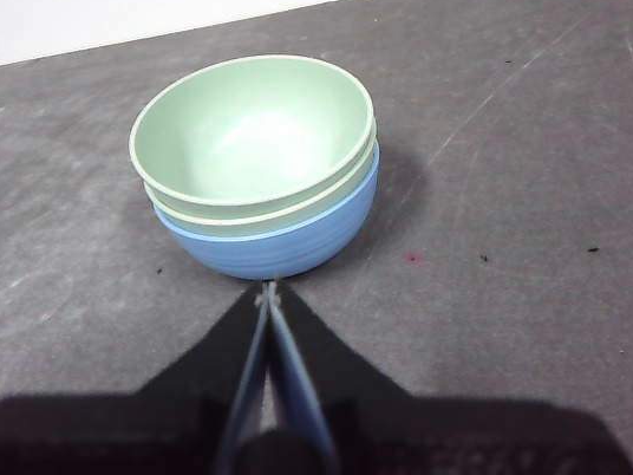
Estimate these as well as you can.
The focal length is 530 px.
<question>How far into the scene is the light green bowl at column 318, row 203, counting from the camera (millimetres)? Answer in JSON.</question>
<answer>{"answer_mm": 260}</answer>
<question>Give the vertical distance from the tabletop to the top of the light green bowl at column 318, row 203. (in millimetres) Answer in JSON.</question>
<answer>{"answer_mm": 67}</answer>
